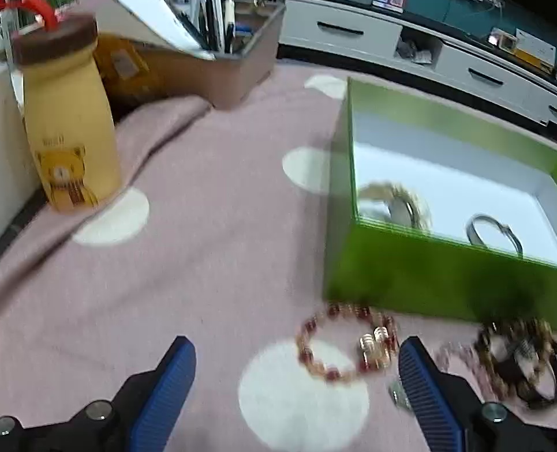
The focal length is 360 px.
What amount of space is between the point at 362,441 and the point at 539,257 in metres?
0.262

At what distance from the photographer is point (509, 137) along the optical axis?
31.9 cm

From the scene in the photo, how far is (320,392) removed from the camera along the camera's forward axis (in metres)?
0.179

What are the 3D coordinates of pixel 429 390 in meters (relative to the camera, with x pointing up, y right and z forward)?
(-0.043, 0.040, 0.081)

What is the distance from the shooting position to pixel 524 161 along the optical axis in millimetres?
333

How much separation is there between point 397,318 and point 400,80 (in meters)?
1.855

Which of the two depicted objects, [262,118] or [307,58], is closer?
[262,118]

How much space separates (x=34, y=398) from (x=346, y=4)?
72.59 inches

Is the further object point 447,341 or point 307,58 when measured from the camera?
point 307,58

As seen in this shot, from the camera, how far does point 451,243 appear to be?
17.1 cm

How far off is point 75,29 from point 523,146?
1.404ft

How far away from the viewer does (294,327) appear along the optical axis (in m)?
0.207

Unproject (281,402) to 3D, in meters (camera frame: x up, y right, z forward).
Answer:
(-0.094, 0.001, 0.173)

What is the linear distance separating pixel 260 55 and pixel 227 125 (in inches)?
4.61

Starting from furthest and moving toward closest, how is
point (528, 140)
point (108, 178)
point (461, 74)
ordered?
point (461, 74) → point (528, 140) → point (108, 178)

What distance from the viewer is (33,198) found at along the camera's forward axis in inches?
10.05

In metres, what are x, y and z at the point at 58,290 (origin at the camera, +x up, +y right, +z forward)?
(-0.040, -0.145, 0.198)

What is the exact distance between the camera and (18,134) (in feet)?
0.715

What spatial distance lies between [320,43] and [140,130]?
162.6cm

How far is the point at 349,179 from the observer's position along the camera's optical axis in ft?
0.658

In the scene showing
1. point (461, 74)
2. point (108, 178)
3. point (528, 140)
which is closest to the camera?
point (108, 178)

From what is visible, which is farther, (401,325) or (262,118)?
(262,118)

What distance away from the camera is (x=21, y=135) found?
0.725 ft
